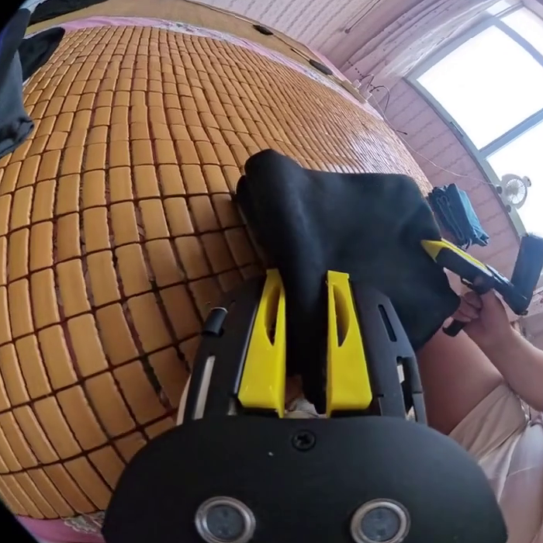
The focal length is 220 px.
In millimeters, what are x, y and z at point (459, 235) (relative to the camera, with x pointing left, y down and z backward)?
(-732, -145, -640)

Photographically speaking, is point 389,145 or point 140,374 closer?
point 140,374

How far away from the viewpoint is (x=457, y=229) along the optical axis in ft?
2.119

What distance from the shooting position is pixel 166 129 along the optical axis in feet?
0.734

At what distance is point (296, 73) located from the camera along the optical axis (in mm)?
631

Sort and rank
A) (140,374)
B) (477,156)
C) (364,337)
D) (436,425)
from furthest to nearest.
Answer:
(477,156) > (436,425) > (140,374) > (364,337)

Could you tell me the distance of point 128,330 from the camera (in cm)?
13.6

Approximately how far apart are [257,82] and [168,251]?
1.648 ft

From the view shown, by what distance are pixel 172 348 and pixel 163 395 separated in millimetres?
34

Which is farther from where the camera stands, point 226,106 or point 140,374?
point 226,106

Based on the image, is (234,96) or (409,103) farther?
(409,103)

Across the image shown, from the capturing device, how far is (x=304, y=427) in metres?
0.048

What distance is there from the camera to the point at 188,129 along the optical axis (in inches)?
9.63

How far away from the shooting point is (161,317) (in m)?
0.152

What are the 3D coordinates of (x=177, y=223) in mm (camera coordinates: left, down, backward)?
(86, -42, -188)

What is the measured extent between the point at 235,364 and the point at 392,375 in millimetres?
55

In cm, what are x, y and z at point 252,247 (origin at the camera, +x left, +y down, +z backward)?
(1.9, -2.4, -22.0)

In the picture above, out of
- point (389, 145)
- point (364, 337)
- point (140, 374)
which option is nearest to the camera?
point (364, 337)

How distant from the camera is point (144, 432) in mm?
111

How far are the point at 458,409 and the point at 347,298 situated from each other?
1.266ft

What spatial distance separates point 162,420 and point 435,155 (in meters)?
2.195

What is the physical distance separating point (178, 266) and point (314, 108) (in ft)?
1.978

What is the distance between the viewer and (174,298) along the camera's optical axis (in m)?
0.163
